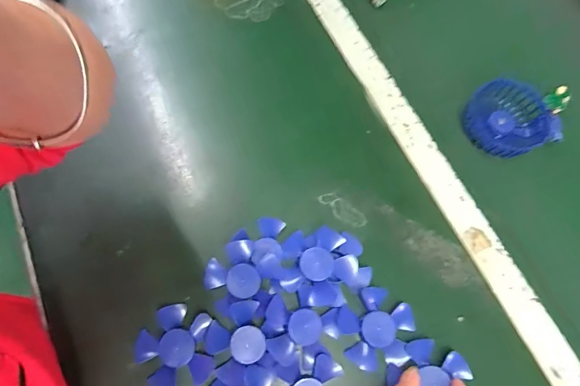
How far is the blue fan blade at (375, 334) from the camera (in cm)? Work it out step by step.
Edge pixels: (383, 289), (363, 371)
Actual span: about 7.7 cm
Span in the image = sqrt((383 - 363)^2 + (371 - 289)^2) = 84 px
Focal length: about 390 px
Distance = focal length * actual span / span in the image = 390 * 7.7 / 84 = 35.8 cm
